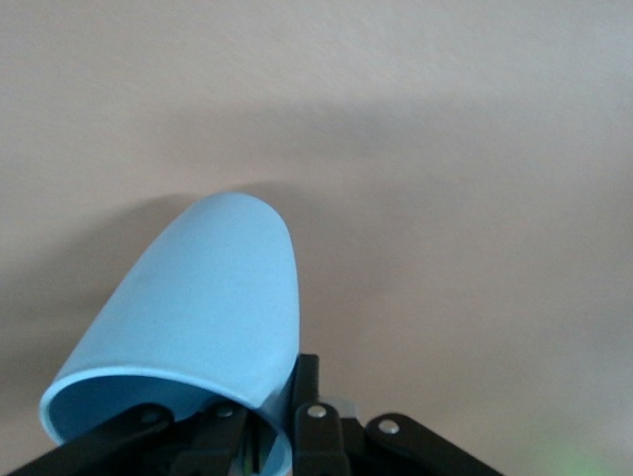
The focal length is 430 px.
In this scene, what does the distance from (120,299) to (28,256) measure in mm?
110

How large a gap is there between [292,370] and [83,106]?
6.27 inches

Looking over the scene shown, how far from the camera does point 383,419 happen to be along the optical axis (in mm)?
113

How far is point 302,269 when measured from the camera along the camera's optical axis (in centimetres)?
27.1

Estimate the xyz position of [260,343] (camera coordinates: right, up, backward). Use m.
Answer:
(-0.017, -0.031, -0.129)

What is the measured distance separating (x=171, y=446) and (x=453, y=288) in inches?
10.29

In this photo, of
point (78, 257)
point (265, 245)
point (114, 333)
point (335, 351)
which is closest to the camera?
point (114, 333)

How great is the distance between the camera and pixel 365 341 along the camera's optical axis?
0.307m

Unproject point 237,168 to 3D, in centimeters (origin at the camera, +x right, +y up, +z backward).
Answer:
(-4.4, 3.8, -23.8)

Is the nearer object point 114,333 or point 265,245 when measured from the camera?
point 114,333

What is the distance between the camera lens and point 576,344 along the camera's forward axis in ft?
1.348

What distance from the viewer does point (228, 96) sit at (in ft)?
0.742

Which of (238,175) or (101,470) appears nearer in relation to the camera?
(101,470)

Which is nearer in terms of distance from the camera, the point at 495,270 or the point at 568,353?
the point at 495,270

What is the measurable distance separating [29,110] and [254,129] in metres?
0.106

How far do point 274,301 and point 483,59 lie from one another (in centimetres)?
23.1

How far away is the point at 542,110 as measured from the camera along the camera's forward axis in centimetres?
31.4

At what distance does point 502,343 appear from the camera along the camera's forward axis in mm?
365

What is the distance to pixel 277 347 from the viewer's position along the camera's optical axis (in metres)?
0.134

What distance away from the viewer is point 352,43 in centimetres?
24.5

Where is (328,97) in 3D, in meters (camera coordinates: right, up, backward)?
(0.007, 0.081, -0.248)

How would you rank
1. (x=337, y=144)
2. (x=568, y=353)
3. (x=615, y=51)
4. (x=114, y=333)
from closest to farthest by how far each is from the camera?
1. (x=114, y=333)
2. (x=337, y=144)
3. (x=615, y=51)
4. (x=568, y=353)

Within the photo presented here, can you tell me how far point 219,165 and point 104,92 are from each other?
6.4 cm
